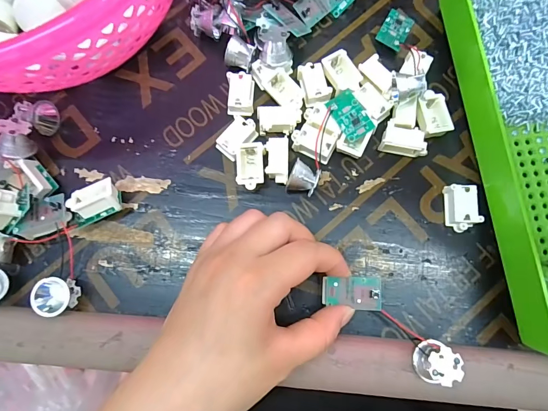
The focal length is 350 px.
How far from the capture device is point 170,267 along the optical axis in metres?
0.229

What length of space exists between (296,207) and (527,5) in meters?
0.198

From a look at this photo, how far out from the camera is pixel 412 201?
0.235 m

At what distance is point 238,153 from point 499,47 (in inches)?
7.34

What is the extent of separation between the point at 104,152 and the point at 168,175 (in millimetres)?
49

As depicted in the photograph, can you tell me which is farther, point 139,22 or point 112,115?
point 112,115

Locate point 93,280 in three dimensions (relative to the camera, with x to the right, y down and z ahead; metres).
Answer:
(-0.118, 0.049, 0.230)

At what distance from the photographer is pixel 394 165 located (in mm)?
239

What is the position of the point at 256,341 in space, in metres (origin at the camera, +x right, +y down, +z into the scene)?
(-0.008, 0.064, 0.165)

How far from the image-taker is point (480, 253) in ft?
0.747

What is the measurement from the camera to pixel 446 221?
23.0 centimetres

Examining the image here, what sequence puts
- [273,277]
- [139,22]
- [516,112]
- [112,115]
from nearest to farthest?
[273,277], [139,22], [516,112], [112,115]

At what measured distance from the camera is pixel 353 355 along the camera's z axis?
0.209 meters

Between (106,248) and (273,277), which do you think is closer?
(273,277)

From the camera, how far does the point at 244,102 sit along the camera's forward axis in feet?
0.778

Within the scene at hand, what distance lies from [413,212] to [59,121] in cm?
25.3

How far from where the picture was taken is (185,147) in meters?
0.245

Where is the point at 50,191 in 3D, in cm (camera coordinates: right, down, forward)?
(-14.7, -0.9, 23.1)

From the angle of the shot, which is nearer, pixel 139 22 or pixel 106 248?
pixel 139 22

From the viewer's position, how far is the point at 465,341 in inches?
8.54

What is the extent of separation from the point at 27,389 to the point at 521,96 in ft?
2.218

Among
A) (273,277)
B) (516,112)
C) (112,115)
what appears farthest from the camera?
(112,115)

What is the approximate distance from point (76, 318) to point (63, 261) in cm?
3.7
